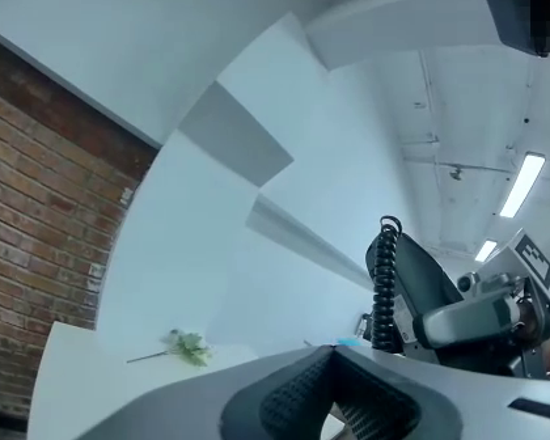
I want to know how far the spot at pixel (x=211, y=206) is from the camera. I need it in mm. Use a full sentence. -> The spot at pixel (x=211, y=206) is at a depth of 735 mm.
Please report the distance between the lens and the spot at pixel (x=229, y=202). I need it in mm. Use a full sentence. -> The camera is separated from the spot at pixel (x=229, y=202) by 777 mm.
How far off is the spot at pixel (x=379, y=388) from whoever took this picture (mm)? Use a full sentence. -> The distance from the camera to the spot at pixel (x=379, y=388) is 52 mm.
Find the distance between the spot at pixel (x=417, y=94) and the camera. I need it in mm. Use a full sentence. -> The spot at pixel (x=417, y=94) sits 1434 mm from the camera.
